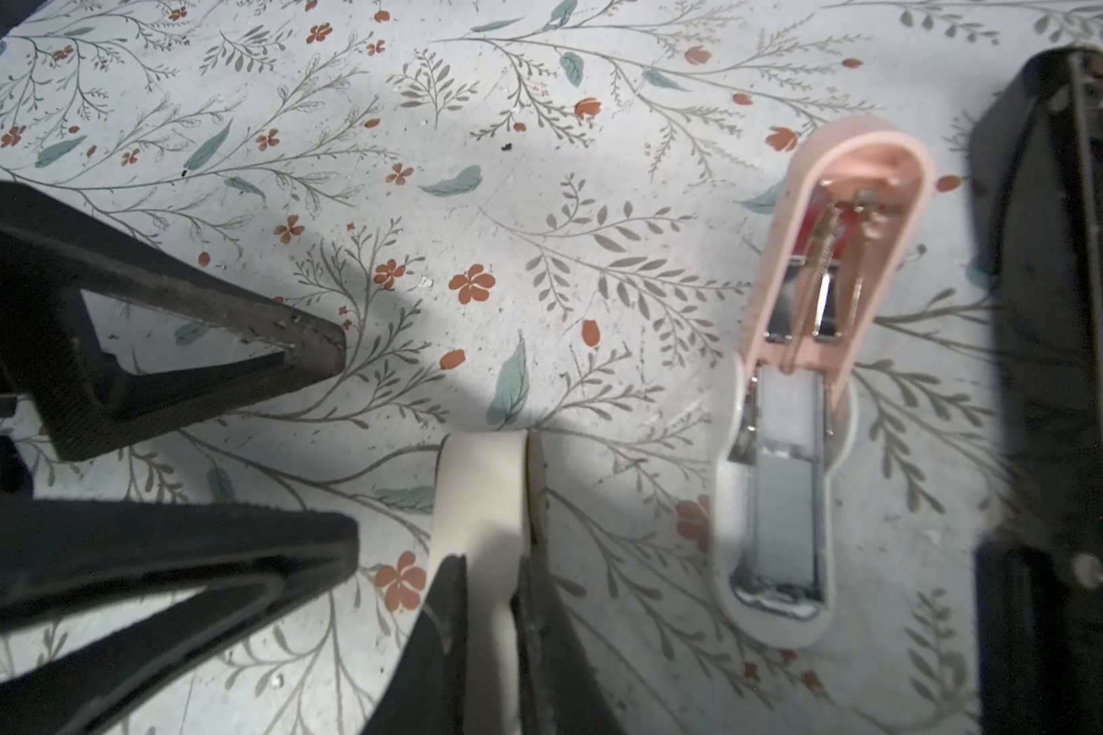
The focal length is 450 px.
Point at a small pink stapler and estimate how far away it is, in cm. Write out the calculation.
Position in the image: (861, 173)
Edges: (748, 635), (870, 117)
Size in pixels = √((870 − 748)² + (635 − 117)²) = 532 px
True size ≈ 11.3 cm
Distance = focal length × true size / size in pixels = 450 × 11.3 / 532 = 9.6 cm
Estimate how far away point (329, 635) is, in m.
0.132
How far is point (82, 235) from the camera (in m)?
0.098
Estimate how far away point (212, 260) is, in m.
0.206
